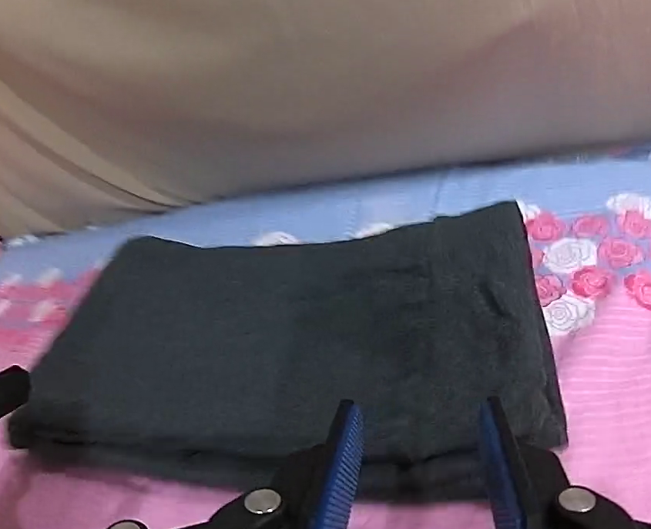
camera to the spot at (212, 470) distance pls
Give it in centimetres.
19.7 centimetres

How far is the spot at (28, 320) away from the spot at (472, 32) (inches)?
18.5 inches

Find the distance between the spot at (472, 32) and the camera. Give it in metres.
0.275 metres

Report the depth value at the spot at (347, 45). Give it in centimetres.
29.9 centimetres

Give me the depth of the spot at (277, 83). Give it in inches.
13.2 inches

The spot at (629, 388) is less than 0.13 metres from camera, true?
No

